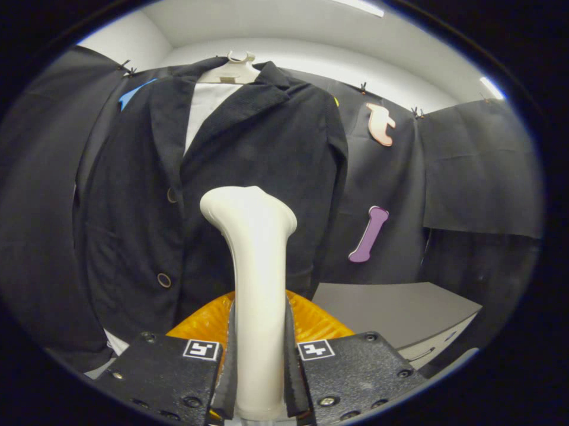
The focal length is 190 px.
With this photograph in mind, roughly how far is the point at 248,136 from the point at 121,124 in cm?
23.2

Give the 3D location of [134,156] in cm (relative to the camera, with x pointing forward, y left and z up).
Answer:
(19.6, 20.8, 9.5)

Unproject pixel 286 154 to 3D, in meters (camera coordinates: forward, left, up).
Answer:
(0.246, -0.004, 0.090)

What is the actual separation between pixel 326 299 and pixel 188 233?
0.311 metres

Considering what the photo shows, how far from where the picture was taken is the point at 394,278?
81.7 cm

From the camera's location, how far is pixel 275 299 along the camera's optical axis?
10.7cm

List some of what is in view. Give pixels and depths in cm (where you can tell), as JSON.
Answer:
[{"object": "dark jacket", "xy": [215, 158], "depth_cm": 22.3}, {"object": "grey tabletop", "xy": [400, 310]}, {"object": "white garment steamer", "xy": [256, 266], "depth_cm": 11.8}]

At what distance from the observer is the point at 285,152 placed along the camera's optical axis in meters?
0.246

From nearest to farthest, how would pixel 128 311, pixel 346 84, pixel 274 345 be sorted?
1. pixel 274 345
2. pixel 128 311
3. pixel 346 84

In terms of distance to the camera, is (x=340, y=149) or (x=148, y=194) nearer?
(x=148, y=194)

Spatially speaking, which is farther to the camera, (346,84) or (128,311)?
(346,84)

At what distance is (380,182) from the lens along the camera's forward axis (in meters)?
0.797

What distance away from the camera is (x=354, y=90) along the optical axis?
2.569 feet

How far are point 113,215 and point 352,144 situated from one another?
2.874ft

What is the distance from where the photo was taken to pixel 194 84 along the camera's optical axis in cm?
22.5

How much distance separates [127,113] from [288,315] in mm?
396

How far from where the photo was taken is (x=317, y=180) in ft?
0.849

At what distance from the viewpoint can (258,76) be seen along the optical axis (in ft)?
0.800
